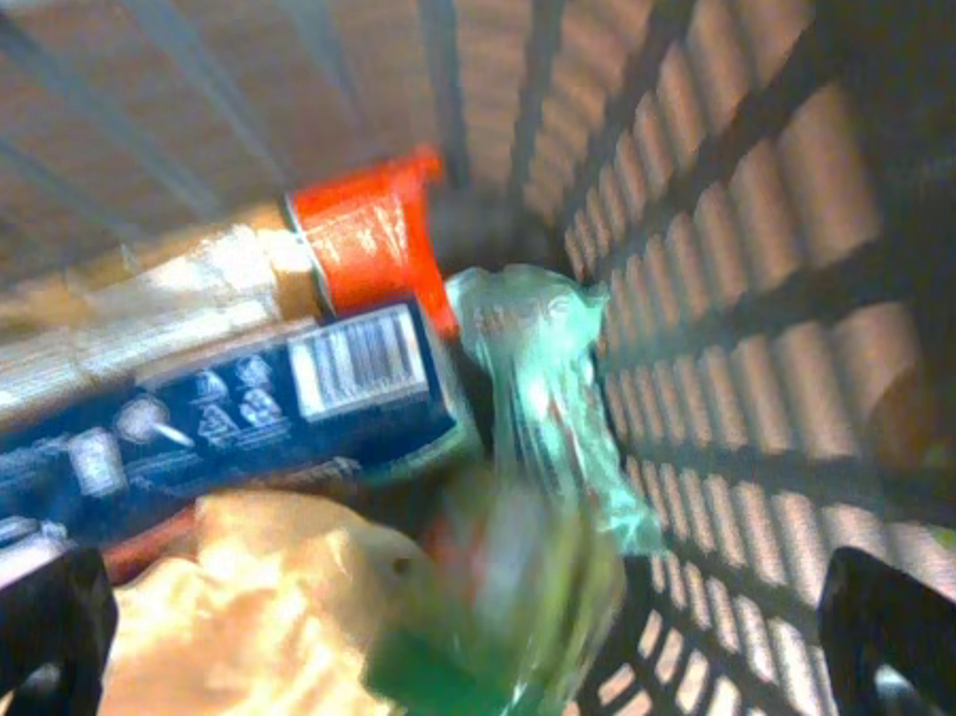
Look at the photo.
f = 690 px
Q: Moving the basket at (757, 132) the least distance sideways to touch a side border, which border, left or right, would it touch?
A: right
Q: If the basket at (757, 132) were shoved to the left across the picture, would it head toward the middle or the edge?
A: the middle
